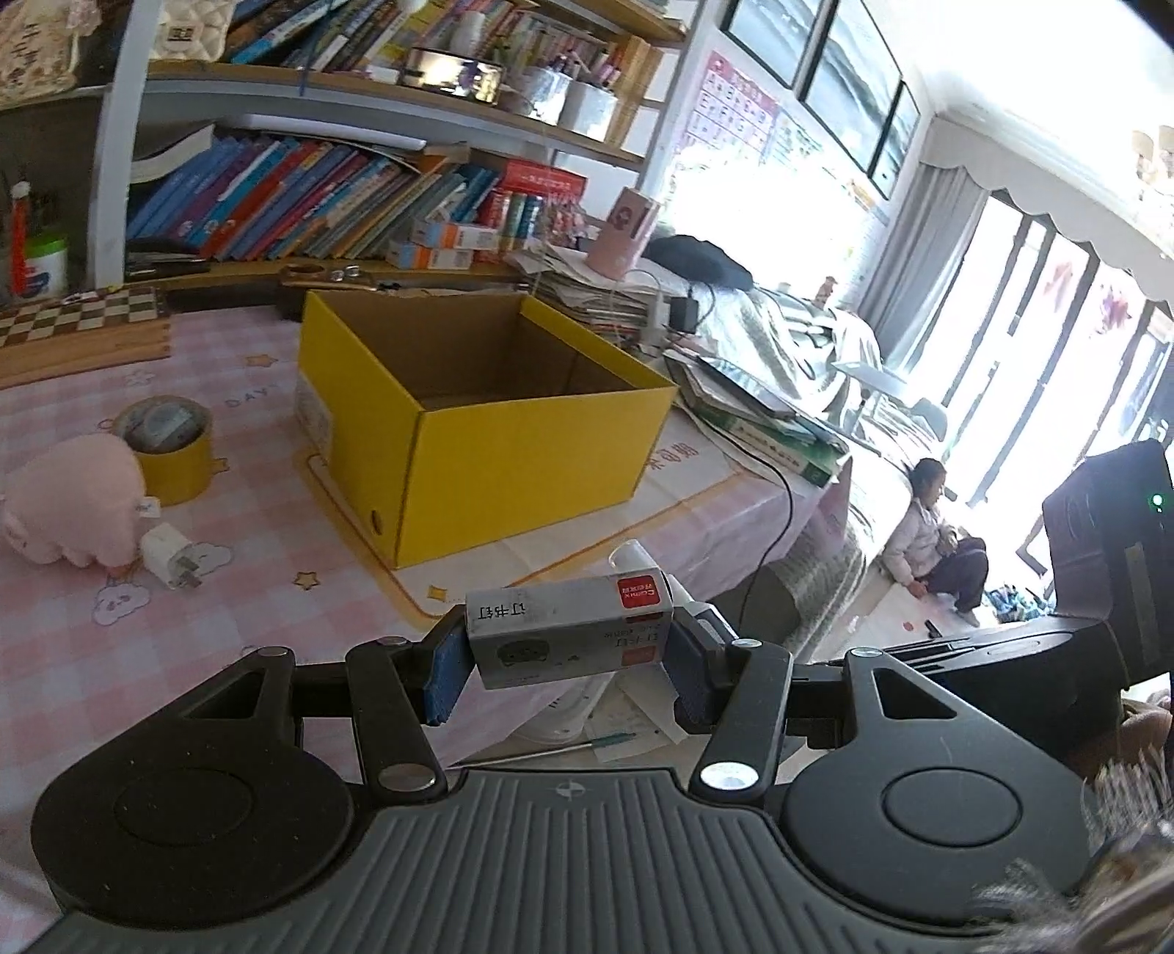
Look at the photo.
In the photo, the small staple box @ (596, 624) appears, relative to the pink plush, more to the right.
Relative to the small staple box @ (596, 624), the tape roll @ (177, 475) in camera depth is farther.
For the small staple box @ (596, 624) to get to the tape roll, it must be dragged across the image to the left.
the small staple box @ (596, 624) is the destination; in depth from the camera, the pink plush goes closer
